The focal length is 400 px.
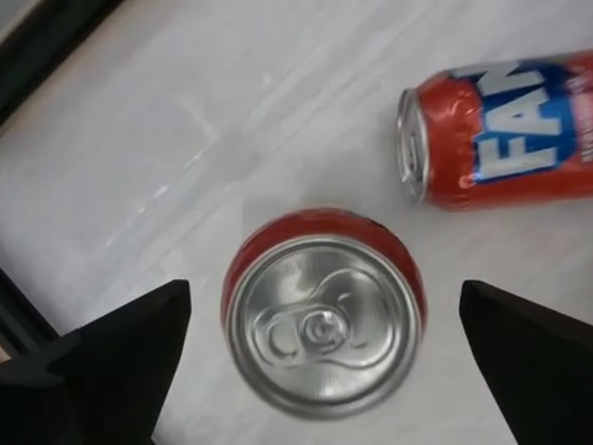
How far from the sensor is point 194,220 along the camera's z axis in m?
0.23

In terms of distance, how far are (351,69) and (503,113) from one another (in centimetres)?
9.1

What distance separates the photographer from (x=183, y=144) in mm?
230

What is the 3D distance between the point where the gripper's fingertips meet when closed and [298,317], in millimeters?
9

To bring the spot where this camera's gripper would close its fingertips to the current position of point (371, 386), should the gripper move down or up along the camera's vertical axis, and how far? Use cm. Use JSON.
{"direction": "down", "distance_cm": 2.6}

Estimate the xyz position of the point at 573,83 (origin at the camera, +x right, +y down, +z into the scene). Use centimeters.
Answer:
(10.8, -5.4, 15.9)

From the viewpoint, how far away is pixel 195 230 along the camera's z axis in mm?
236

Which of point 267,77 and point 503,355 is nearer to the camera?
point 503,355

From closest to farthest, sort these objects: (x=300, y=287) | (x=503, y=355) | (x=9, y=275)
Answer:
(x=503, y=355) → (x=300, y=287) → (x=9, y=275)

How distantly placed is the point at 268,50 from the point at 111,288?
0.556ft

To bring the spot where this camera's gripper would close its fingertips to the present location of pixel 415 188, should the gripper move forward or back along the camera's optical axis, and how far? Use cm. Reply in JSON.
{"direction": "forward", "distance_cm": 7.9}

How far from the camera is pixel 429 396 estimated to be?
239 millimetres

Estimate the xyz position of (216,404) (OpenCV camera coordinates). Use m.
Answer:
(-0.050, 0.114, 0.247)

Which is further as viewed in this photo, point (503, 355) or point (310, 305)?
point (310, 305)

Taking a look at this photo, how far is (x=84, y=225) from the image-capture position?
0.24 m

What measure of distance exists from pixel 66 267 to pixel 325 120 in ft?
0.59

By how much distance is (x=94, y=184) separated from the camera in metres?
0.24

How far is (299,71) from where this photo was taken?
8.77 inches

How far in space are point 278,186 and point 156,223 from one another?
77 millimetres

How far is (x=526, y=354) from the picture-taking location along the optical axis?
81 mm

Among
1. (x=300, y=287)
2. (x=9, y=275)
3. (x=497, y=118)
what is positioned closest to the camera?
(x=300, y=287)

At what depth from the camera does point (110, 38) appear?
0.23m

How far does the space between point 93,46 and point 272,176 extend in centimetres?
12.8

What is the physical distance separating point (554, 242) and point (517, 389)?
0.567ft

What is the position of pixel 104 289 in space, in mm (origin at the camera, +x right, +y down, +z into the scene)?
(-119, 42, 243)

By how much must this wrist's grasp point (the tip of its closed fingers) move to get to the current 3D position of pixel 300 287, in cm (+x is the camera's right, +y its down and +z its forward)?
(-0.6, -0.2, 0.1)

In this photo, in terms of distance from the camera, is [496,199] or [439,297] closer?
[496,199]
